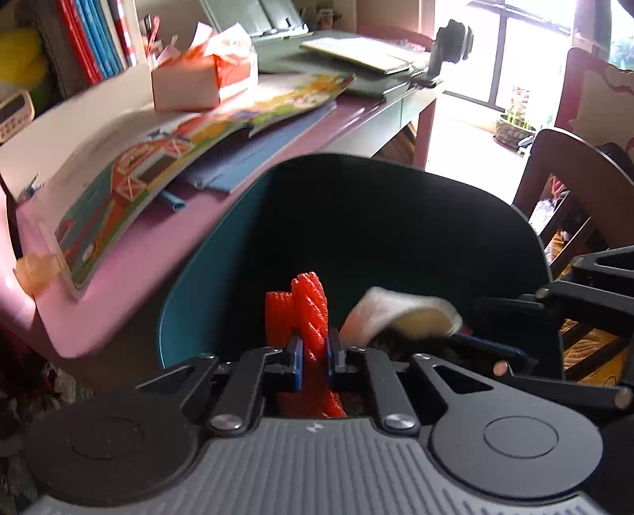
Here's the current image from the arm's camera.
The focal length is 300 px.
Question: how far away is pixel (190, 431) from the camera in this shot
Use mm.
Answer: Around 53 mm.

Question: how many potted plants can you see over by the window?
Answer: There's one potted plant by the window.

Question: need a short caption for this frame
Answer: Gripper holding a twisted red item over a bin

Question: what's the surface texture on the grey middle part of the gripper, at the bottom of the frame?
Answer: parallel ridges

